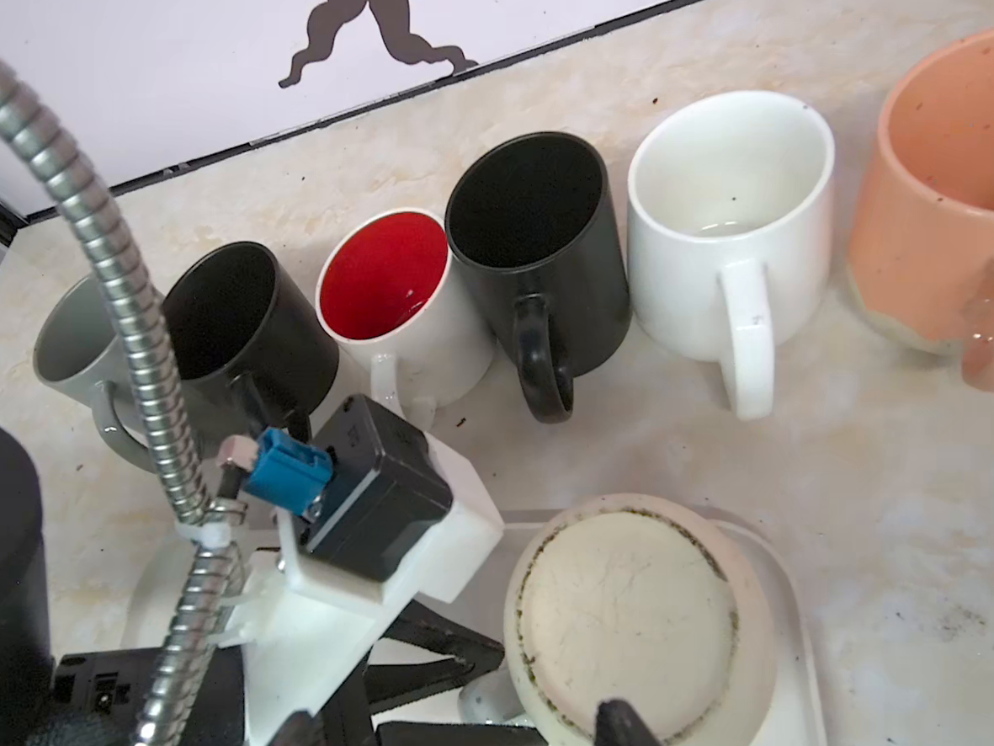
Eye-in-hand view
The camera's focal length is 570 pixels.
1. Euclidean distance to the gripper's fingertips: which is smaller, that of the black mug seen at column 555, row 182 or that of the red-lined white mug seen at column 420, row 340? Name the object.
the red-lined white mug
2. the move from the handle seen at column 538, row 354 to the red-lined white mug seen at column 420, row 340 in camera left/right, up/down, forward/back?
left 2.2 inches / up 0.4 inches / forward 1.5 inches
